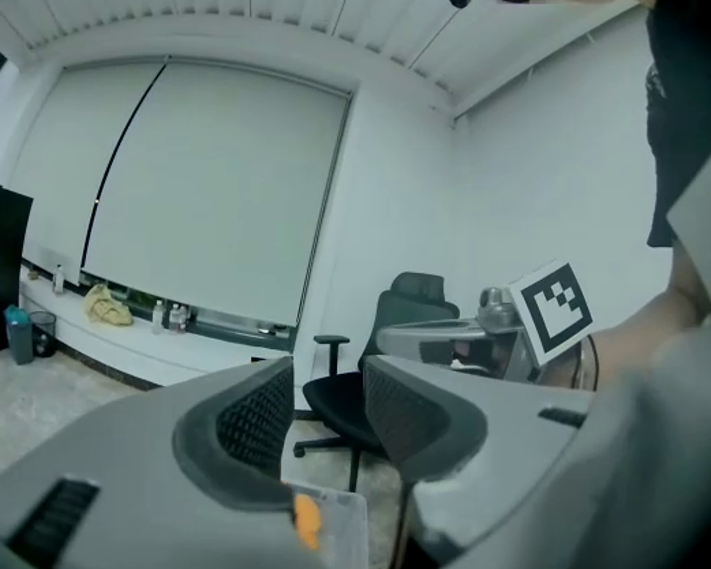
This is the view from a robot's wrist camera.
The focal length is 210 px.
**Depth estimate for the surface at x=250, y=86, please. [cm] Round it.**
Approximately 102 centimetres.

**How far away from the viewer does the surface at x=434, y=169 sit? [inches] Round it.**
Approximately 58 inches.

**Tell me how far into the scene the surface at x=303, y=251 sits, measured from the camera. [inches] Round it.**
Approximately 52 inches.

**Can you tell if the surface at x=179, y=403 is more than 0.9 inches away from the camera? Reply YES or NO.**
YES.

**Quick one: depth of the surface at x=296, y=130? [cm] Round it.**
Approximately 120 centimetres.

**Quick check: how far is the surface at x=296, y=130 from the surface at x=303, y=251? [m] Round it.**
Approximately 0.91 metres.

